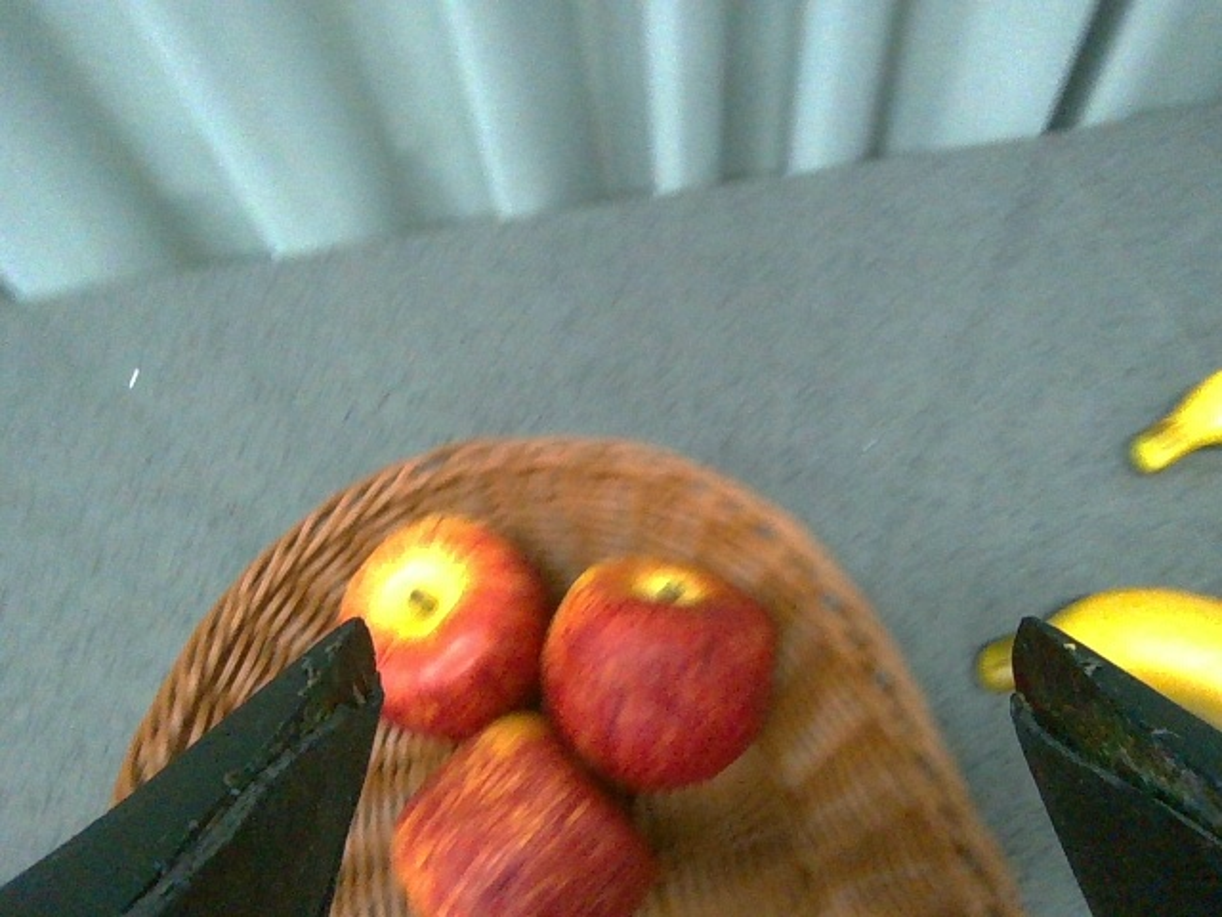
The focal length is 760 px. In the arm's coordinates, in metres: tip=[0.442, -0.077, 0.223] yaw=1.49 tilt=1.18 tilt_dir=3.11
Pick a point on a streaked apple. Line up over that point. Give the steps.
Streaked apple: pixel (510, 831)
Spot straight below the gripper: (698, 869)
Error right in the image ~ -0.047 m
Error up in the image ~ -0.003 m
Image right, in the arm's axes = (cos(yaw), sin(yaw)) = (cos(1.49), sin(1.49)) = (0.081, 0.997)
Image up, in the arm's axes = (-sin(yaw), cos(yaw)) = (-0.997, 0.081)
Move = error right * image right + error up * image up = -0.047 * (0.081, 0.997) + (-0.003) * (-0.997, 0.081) = (-0.001, -0.047) m
Goal = tip + move = (0.442, -0.077) + (-0.001, -0.047) = (0.441, -0.124) m
Length of the move = sqrt((-0.001)**2 + (-0.047)**2) = 0.047 m
Lined up to begin with (within 0.02 m)? 0.047 >= 0.02, so no
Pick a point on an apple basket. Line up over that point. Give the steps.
Apple basket: pixel (842, 816)
Spot straight below the gripper: (698, 869)
Error right in the image ~ 0.044 m
Error up in the image ~ 0.010 m
Image right, in the arm's axes = (cos(yaw), sin(yaw)) = (cos(1.49), sin(1.49)) = (0.081, 0.997)
Image up, in the arm's axes = (-sin(yaw), cos(yaw)) = (-0.997, 0.081)
Move = error right * image right + error up * image up = 0.044 * (0.081, 0.997) + 0.010 * (-0.997, 0.081) = (-0.006, 0.045) m
Goal = tip + move = (0.442, -0.077) + (-0.006, 0.045) = (0.436, -0.032) m
Length of the move = sqrt((-0.006)**2 + 0.045**2) = 0.045 m
Lined up to begin with (within 0.02 m)? 0.045 >= 0.02, so no
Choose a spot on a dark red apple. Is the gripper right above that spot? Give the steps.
Dark red apple: pixel (659, 654)
Spot straight below the gripper: (698, 869)
Error right in the image ~ -0.007 m
Error up in the image ~ 0.039 m
Image right, in the arm's axes = (cos(yaw), sin(yaw)) = (cos(1.49), sin(1.49)) = (0.081, 0.997)
Image up, in the arm's axes = (-sin(yaw), cos(yaw)) = (-0.997, 0.081)
Move = error right * image right + error up * image up = -0.007 * (0.081, 0.997) + 0.039 * (-0.997, 0.081) = (-0.039, -0.004) m
Goal = tip + move = (0.442, -0.077) + (-0.039, -0.004) = (0.403, -0.081) m
Length of the move = sqrt((-0.039)**2 + (-0.004)**2) = 0.039 m
Lined up (within 0.02 m)? 0.039 >= 0.02, so no
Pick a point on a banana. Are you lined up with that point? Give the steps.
Banana: pixel (1159, 635)
Spot straight below the gripper: (698, 869)
Error right in the image ~ 0.161 m
Error up in the image ~ 0.065 m
Image right, in the arm's axes = (cos(yaw), sin(yaw)) = (cos(1.49), sin(1.49)) = (0.081, 0.997)
Image up, in the arm's axes = (-sin(yaw), cos(yaw)) = (-0.997, 0.081)
Move = error right * image right + error up * image up = 0.161 * (0.081, 0.997) + 0.065 * (-0.997, 0.081) = (-0.052, 0.166) m
Goal = tip + move = (0.442, -0.077) + (-0.052, 0.166) = (0.390, 0.089) m
Length of the move = sqrt((-0.052)**2 + 0.166**2) = 0.174 m
Lined up (within 0.02 m)? 0.174 >= 0.02, so no
